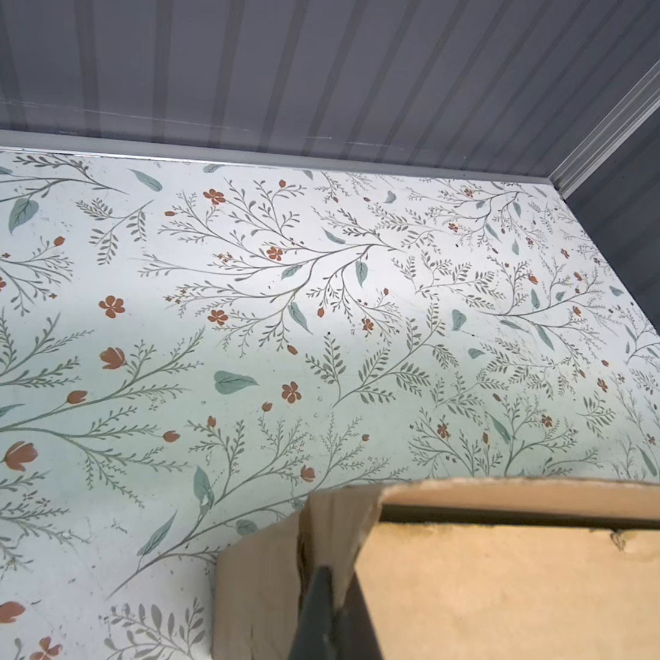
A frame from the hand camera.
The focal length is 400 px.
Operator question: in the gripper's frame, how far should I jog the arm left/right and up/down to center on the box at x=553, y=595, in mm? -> 70mm right, 30mm down
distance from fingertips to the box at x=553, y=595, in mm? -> 79mm
